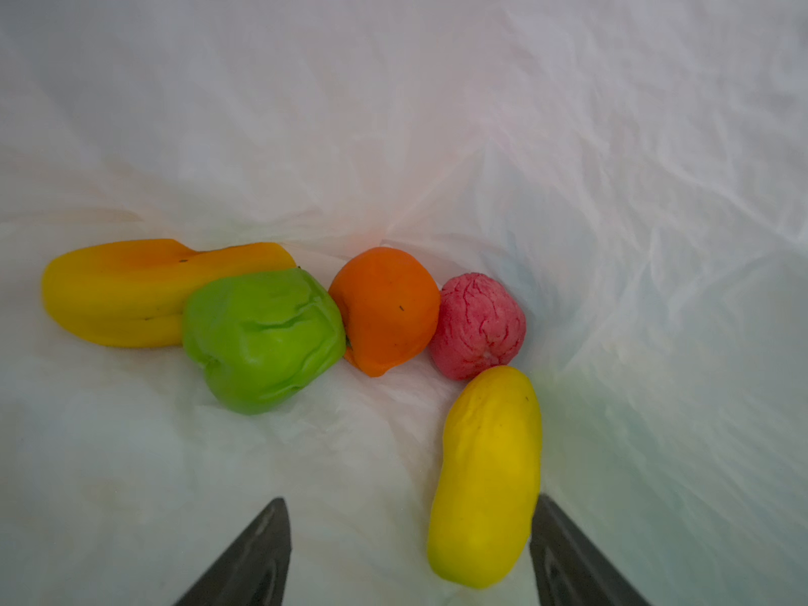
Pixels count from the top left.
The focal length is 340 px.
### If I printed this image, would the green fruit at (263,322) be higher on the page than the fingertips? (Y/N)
Y

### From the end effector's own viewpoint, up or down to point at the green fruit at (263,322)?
up

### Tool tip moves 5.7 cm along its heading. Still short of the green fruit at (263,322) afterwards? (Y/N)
Y

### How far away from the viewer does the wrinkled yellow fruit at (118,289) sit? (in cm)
16.4 cm

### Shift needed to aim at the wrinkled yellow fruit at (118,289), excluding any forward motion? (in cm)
13.9 cm to the left and 2.7 cm up

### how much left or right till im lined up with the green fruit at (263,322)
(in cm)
6.7 cm to the left

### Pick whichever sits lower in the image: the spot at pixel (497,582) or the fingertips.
the spot at pixel (497,582)

